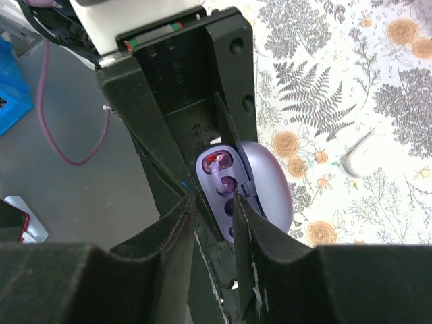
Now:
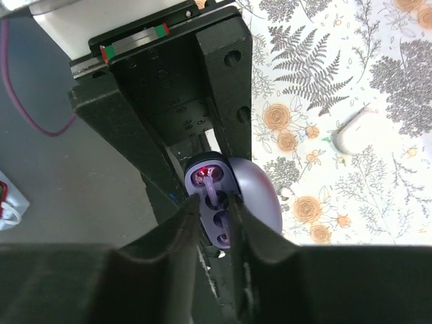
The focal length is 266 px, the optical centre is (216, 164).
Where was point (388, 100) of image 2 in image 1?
[394, 124]
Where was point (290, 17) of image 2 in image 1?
[293, 54]
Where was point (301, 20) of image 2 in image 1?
[303, 57]
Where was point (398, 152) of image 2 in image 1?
[410, 174]
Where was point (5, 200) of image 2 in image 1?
[26, 230]
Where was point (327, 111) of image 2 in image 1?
[334, 137]
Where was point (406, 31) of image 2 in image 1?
[402, 61]
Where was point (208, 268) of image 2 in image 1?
[222, 301]
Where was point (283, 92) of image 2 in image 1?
[291, 120]
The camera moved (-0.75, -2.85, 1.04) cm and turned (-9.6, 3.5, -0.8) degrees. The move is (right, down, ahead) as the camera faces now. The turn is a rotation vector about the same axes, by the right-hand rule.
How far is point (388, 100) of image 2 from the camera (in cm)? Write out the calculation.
In image 1: (394, 124)
Lens distortion: small
Corrected for the turn = (394, 124) rotated by (9.6, -3.5, 0.8) degrees = (378, 82)
Shift in y = 82 − 100 = -18 px
Pixels from centre = 82 − 164 = -82 px
Depth = (focal length × move down − pixels from centre × move ahead) / shift = (266 × (-2.85) − (-82) × 1.04) / (-18) = (-758.1 − (-85.28)) / (-18) = -672.82 / (-18) = 37.4 cm
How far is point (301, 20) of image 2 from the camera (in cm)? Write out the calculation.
In image 1: (303, 57)
Lens distortion: small
Corrected for the turn = (303, 57) rotated by (9.6, -3.5, 0.8) degrees = (294, 5)
Shift in y = 5 − 20 = -15 px
Pixels from centre = 5 − 164 = -159 px
Depth = (focal length × move down − pixels from centre × move ahead) / shift = (266 × (-2.85) − (-159) × 1.04) / (-15) = (-758.1 − (-165.36)) / (-15) = -592.74 / (-15) = 39.5 cm
